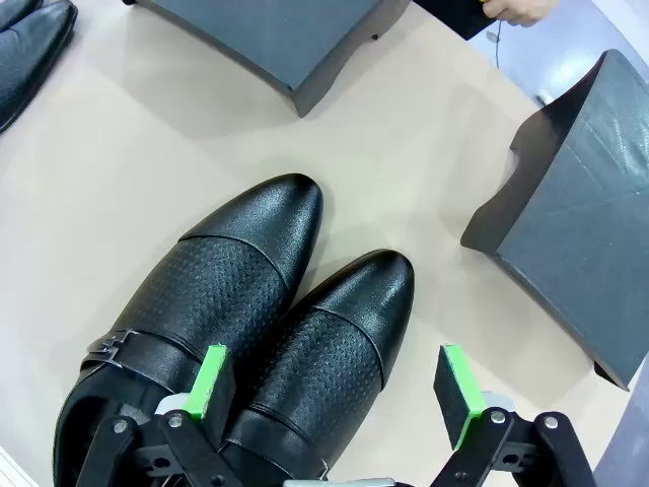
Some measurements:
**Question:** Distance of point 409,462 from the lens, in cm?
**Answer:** 25.6 cm

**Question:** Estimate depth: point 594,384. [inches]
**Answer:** 11.6 in

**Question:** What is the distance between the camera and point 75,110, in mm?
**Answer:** 249 mm

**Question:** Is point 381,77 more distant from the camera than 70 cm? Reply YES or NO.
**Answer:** NO

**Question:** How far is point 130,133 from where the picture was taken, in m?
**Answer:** 0.255 m

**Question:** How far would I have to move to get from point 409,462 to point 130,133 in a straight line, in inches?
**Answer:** 13.6 in

